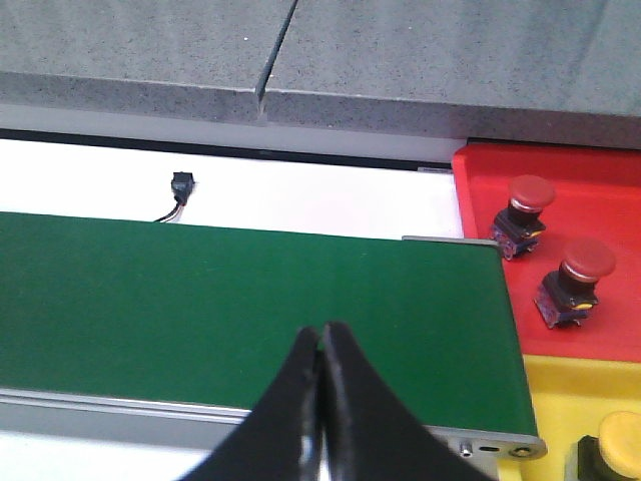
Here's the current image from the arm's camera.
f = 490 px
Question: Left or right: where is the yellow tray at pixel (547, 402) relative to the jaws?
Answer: right

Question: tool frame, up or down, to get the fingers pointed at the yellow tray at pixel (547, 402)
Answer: down

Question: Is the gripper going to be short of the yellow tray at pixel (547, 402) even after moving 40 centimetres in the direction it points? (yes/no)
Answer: no

